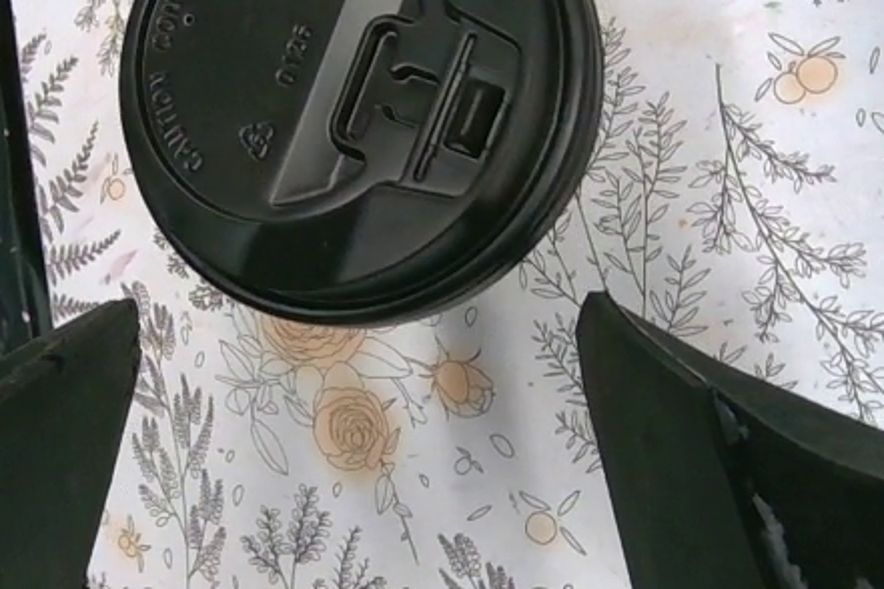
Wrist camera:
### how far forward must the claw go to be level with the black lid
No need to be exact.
Roughly 0.02 meters

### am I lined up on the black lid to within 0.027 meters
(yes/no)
No

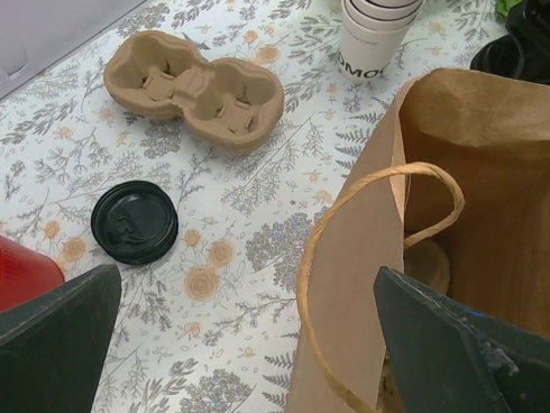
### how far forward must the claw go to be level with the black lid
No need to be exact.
Roughly 0.24 meters

